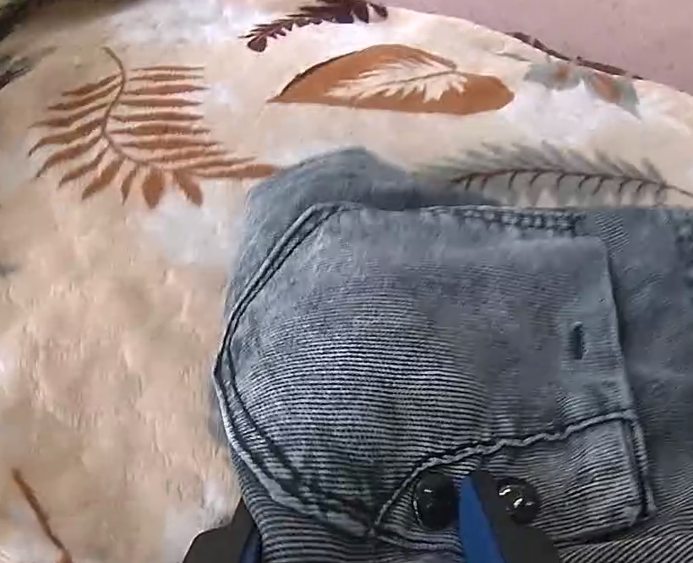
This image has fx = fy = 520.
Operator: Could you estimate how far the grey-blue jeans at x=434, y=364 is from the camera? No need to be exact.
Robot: Approx. 12 cm.
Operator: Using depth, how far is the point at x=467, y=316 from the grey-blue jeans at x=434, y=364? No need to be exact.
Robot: Approx. 2 cm.
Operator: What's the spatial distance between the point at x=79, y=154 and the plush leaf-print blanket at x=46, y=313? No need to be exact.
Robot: Approx. 11 cm.
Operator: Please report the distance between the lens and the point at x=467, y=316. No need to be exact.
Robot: Approx. 13 cm.
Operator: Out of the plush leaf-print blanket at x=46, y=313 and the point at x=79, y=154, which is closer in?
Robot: The plush leaf-print blanket at x=46, y=313.
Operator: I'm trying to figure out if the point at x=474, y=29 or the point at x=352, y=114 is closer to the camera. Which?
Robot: The point at x=352, y=114.
